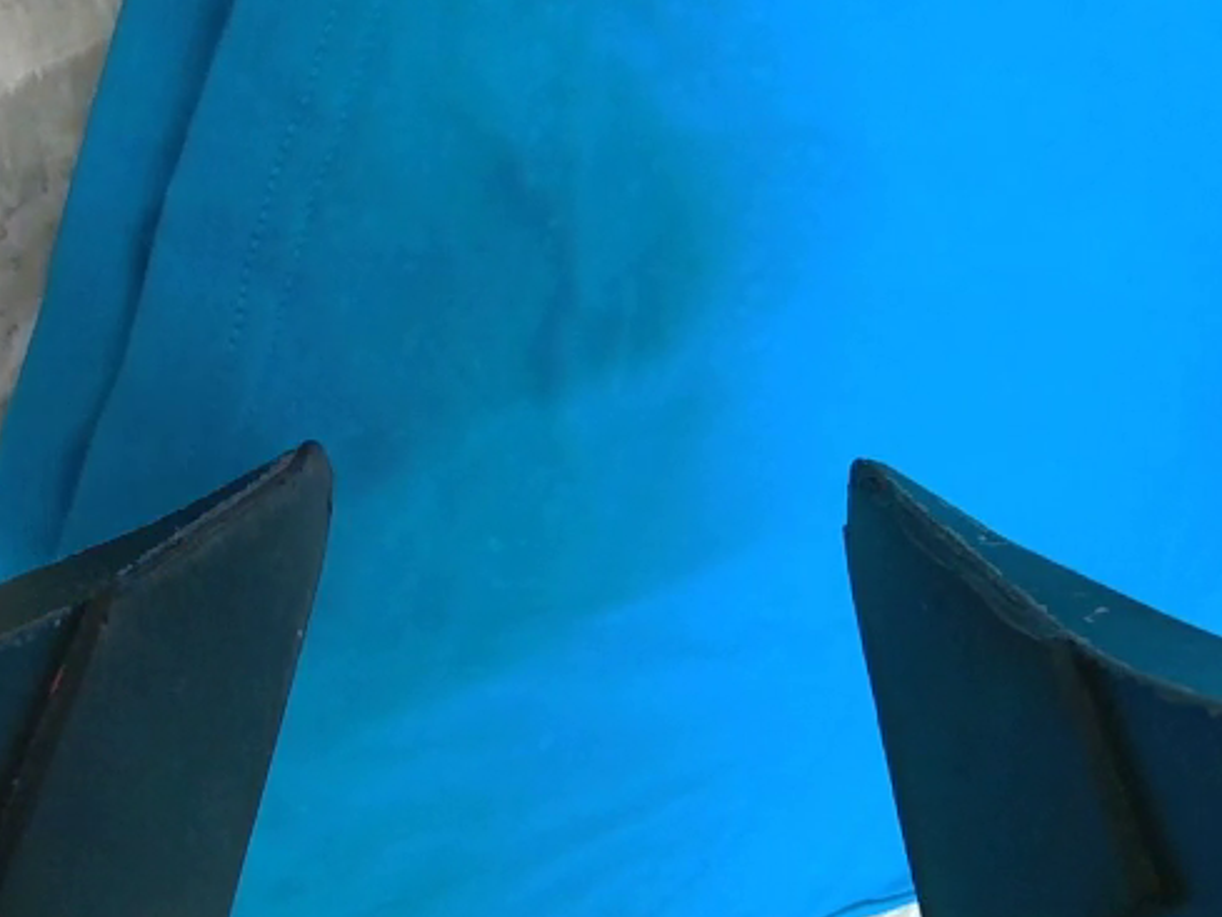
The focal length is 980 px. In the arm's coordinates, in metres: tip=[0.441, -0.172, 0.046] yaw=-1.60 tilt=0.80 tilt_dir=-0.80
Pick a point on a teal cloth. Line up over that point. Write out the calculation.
Teal cloth: pixel (613, 143)
Spot straight below the gripper: (481, 407)
Error right in the picture ≈ 0.028 m
Error up in the picture ≈ 0.045 m
Picture right, in the arm's axes = (cos(yaw), sin(yaw)) = (cos(-1.60), sin(-1.60)) = (-0.029, -1.000)
Picture up, in the arm's axes = (-sin(yaw), cos(yaw)) = (1.000, -0.029)
Move = error right × picture right + error up × picture up = 0.028 × (-0.029, -1.000) + 0.045 × (1.000, -0.029) = (0.044, -0.029) m
Target = tip + move = (0.441, -0.172) + (0.044, -0.029) = (0.485, -0.201) m
Length of the move = √(0.044² + (-0.029)²) = 0.053 m
Lined up before the move (within 0.02 m)? 0.053 ≥ 0.02, so no
